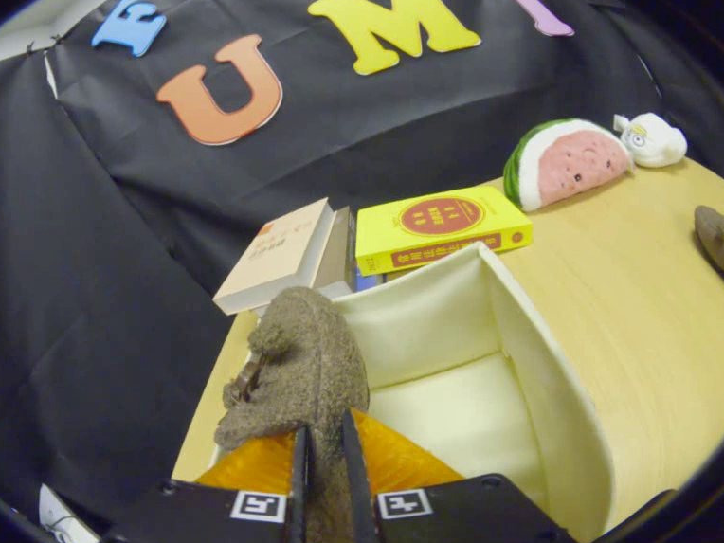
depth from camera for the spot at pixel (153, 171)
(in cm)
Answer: 67.6 cm.
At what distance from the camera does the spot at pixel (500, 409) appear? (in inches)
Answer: 9.6 in.
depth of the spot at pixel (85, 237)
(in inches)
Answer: 22.4 in.
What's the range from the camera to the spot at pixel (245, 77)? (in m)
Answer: 0.575 m.
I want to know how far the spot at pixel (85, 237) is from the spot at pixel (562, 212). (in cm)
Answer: 110.8 cm.
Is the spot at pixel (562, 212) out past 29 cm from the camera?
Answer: Yes.
